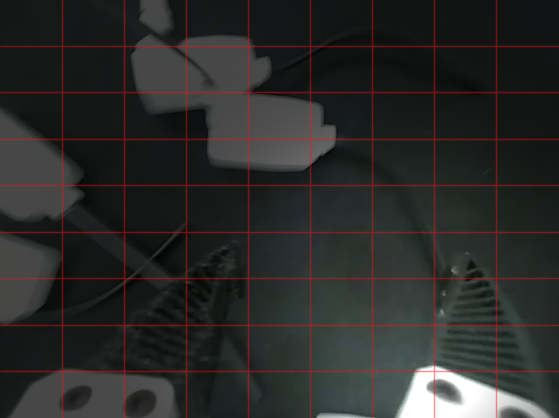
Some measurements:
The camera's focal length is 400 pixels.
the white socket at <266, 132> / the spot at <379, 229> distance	0.076 m
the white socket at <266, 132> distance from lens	0.180 m
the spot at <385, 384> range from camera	0.199 m
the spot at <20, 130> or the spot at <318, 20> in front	The spot at <20, 130>
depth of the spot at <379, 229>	0.202 m
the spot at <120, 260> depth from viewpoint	0.190 m
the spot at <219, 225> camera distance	0.195 m
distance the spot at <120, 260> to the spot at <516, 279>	0.201 m
